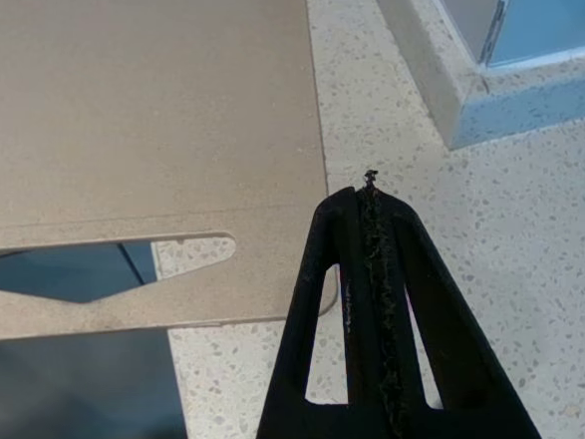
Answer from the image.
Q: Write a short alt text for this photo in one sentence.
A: A black gripper points toward a tan board with a handle slot lying on a pale speckled surface.
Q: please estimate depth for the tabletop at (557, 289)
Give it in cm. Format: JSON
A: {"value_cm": 32.4}
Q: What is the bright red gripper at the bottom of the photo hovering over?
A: The gripper is black, not red.
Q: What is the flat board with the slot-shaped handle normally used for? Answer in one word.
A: Cutting
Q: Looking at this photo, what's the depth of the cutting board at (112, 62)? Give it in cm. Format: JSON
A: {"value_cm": 40.2}
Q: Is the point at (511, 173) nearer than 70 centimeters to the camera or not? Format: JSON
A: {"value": true}
